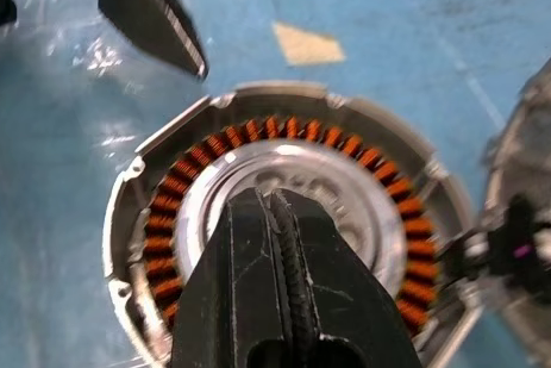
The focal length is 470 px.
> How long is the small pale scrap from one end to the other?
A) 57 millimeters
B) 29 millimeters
B) 29 millimeters
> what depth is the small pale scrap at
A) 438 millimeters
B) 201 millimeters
B) 201 millimeters
